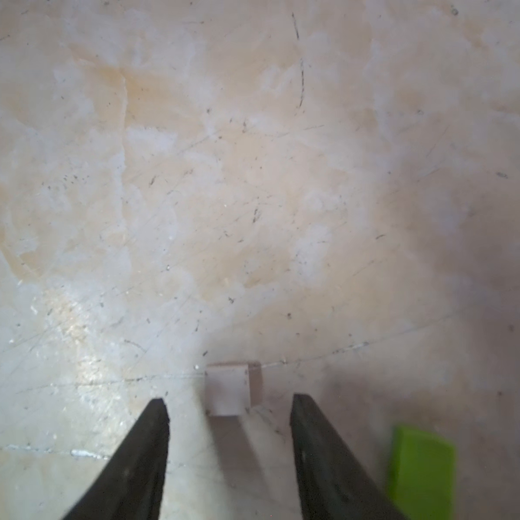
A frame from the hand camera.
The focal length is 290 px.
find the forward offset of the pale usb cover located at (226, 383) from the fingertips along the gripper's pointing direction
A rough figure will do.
20 mm
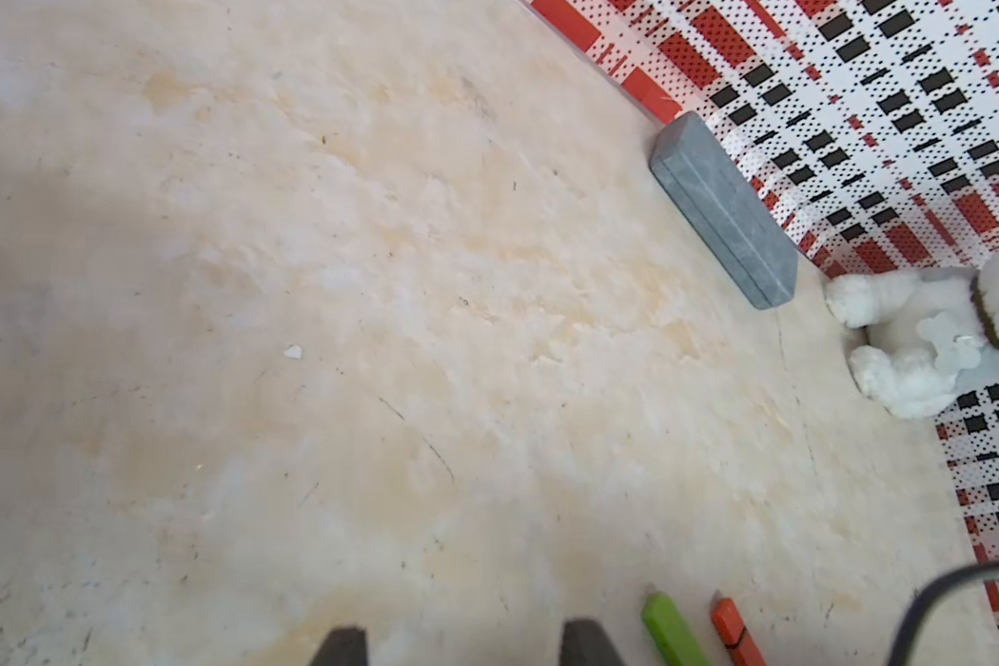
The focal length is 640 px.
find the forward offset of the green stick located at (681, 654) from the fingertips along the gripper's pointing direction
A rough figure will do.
150 mm
